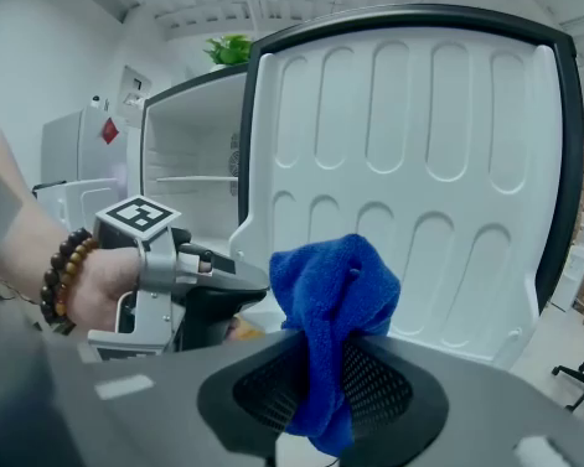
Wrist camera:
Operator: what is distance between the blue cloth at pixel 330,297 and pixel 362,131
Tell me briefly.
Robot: ~167 millimeters
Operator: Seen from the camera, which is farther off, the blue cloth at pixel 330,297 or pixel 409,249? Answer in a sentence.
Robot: Pixel 409,249 lies farther out.
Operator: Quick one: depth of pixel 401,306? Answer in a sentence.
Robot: It's 181 millimeters away.
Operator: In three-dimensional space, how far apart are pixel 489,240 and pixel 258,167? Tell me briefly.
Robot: approx 274 millimeters
